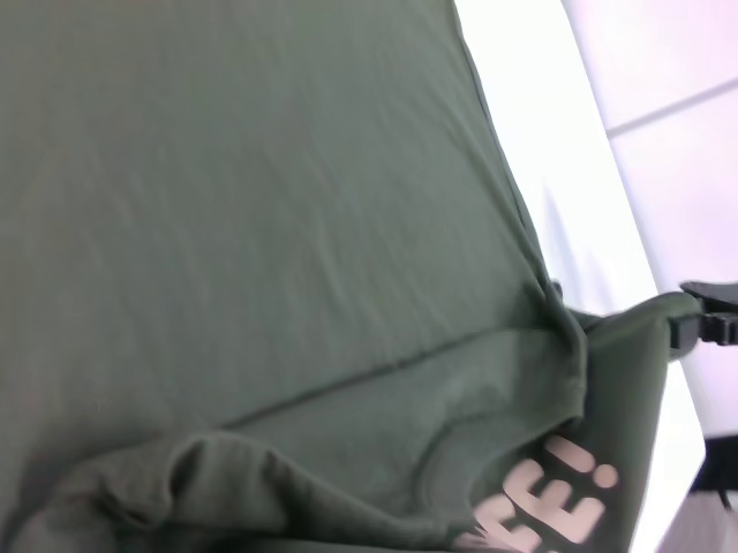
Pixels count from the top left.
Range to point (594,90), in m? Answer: approximately 0.865 m
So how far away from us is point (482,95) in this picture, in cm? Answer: approximately 56.1 cm
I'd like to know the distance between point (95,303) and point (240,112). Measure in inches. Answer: approximately 5.1 in
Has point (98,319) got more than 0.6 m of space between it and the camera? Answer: no
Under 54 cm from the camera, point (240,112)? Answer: yes
